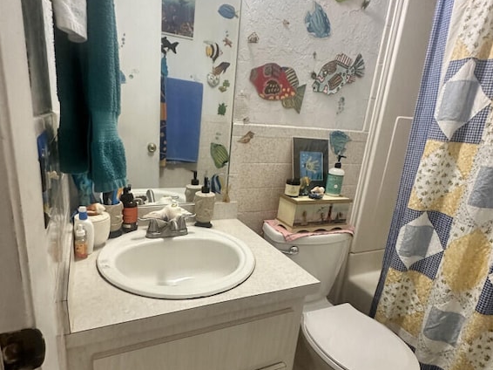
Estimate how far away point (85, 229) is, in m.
0.904
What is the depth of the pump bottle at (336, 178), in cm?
143.0
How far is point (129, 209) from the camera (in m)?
1.082
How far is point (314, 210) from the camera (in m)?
1.365
